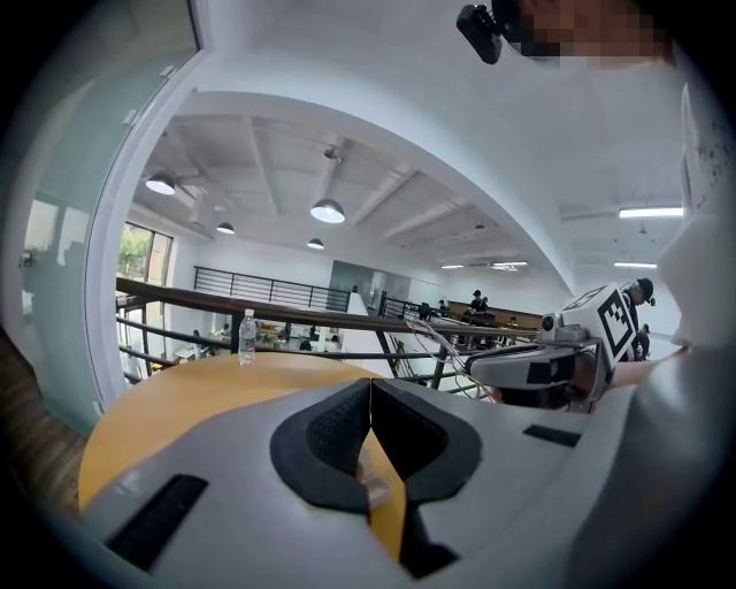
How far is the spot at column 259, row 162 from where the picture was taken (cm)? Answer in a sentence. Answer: The spot at column 259, row 162 appears at a camera distance of 266 cm.
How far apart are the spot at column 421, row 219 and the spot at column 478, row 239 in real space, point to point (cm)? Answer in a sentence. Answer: As the crow flies, the spot at column 421, row 219 to the spot at column 478, row 239 is 197 cm.
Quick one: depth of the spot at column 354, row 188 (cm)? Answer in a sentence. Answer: The spot at column 354, row 188 lies at roughly 388 cm from the camera.
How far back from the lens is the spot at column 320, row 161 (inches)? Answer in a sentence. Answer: The spot at column 320, row 161 lies at roughly 116 in from the camera.
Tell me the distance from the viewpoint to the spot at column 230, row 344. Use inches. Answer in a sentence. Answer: The camera is separated from the spot at column 230, row 344 by 27 in.
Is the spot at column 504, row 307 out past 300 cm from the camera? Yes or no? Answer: yes
